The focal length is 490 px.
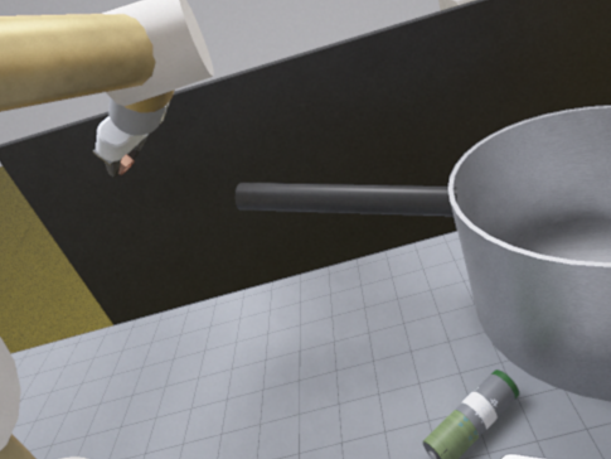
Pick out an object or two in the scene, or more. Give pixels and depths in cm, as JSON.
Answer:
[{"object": "battery", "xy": [470, 419], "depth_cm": 30.8}, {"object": "pot", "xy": [605, 214], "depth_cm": 42.6}]

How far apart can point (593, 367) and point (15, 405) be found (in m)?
0.343

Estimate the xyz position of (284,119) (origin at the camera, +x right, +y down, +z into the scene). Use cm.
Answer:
(-3.1, -17.5, 74.6)

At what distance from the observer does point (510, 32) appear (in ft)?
2.198

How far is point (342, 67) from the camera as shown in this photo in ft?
2.300

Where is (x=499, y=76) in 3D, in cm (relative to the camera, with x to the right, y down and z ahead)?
(30.0, -23.8, 70.6)

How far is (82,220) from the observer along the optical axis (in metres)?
0.845

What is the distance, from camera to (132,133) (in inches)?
20.63

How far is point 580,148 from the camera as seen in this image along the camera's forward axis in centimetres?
39.9

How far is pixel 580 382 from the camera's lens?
30.7 cm

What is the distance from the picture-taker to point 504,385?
31.8 centimetres

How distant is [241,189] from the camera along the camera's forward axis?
391 millimetres
